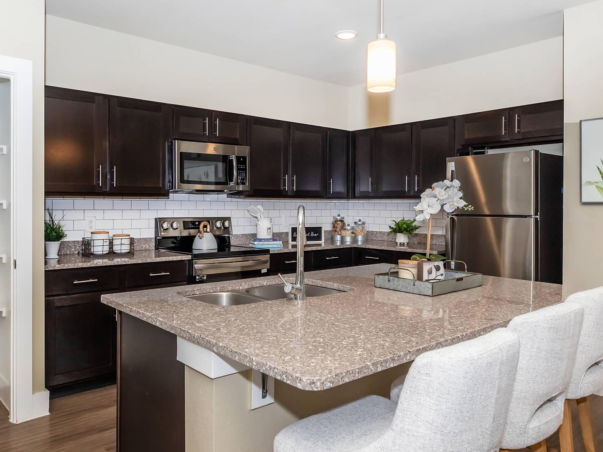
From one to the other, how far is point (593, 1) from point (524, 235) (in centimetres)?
164

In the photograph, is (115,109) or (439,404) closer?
(439,404)

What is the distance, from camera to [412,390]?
1083 millimetres

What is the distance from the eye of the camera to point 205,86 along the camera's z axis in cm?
449

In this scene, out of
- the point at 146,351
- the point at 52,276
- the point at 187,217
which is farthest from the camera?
the point at 187,217

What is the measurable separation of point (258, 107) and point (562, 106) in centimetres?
265

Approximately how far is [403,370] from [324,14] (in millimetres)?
2525

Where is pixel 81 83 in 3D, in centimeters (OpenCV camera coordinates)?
(-172, -111, 368)

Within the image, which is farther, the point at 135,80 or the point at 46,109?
the point at 135,80

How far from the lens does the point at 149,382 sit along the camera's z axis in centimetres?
182

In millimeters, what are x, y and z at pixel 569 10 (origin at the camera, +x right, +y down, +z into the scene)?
(1852, -1507, 3543)

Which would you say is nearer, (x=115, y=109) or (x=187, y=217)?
(x=115, y=109)

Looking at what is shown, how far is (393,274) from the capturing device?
2382mm

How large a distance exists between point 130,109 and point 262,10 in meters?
1.23

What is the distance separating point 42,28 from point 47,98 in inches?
19.8

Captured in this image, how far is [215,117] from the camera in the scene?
4189 millimetres

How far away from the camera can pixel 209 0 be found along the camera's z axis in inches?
128

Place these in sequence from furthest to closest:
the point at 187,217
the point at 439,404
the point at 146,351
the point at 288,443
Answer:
the point at 187,217 → the point at 146,351 → the point at 288,443 → the point at 439,404

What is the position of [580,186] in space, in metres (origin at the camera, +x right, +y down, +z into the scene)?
(1.92, -0.28, 3.58)

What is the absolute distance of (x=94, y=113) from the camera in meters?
3.42

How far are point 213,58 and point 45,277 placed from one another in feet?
8.33

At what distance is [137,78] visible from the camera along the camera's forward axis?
13.2 feet

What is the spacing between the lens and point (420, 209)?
7.24ft
